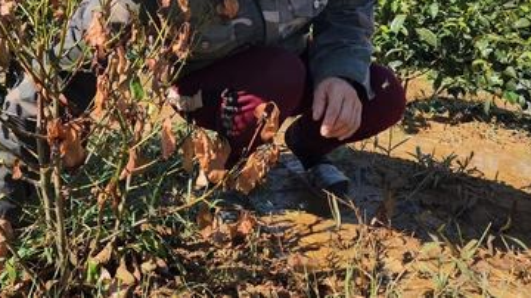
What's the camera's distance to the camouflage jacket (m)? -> 1.47 meters
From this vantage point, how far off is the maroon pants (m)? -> 1.45 meters
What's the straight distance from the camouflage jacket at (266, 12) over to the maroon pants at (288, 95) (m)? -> 0.14 meters
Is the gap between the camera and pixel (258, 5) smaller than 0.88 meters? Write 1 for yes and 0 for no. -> 0
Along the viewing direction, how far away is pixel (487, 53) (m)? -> 2.17 meters
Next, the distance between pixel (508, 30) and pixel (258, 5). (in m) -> 0.96 meters
